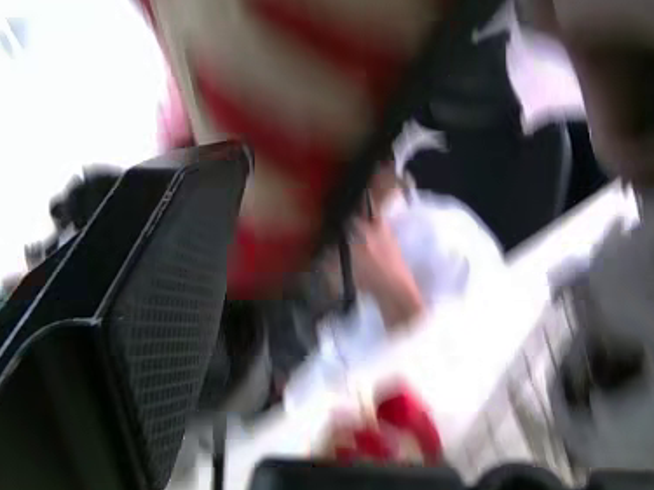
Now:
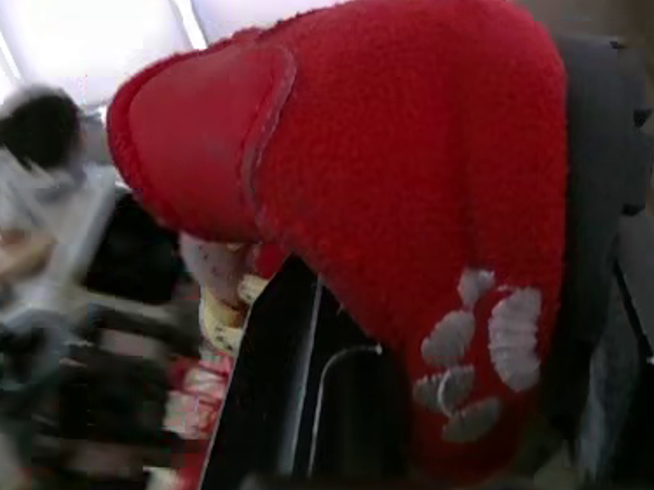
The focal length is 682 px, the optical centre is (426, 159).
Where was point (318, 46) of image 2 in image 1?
moved
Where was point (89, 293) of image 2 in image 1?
hidden
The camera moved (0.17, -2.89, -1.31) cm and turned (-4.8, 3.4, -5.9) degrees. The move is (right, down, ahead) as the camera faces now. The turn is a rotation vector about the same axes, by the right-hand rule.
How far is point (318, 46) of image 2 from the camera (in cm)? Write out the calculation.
In image 1: it moved, so can't triangulate
Depth ≈ 6.3 cm
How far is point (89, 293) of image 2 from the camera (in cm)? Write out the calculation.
In image 1: hidden, so can't triangulate
Depth ≈ 25.1 cm
